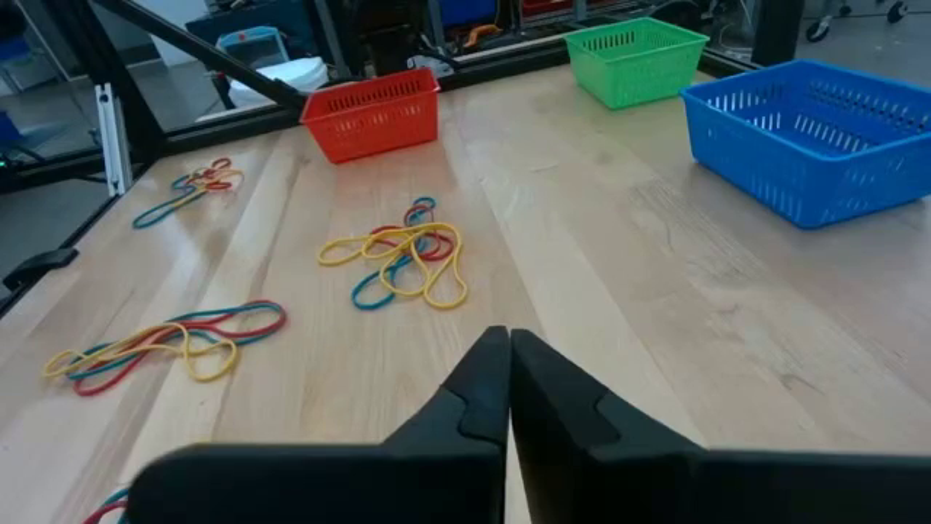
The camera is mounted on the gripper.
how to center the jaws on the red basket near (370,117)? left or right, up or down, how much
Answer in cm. left: 11.6 centimetres, up: 2.6 centimetres
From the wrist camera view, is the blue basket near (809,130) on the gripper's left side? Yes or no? no
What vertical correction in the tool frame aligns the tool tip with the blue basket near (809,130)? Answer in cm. up: 2.4 centimetres
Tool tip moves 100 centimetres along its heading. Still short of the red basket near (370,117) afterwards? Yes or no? no
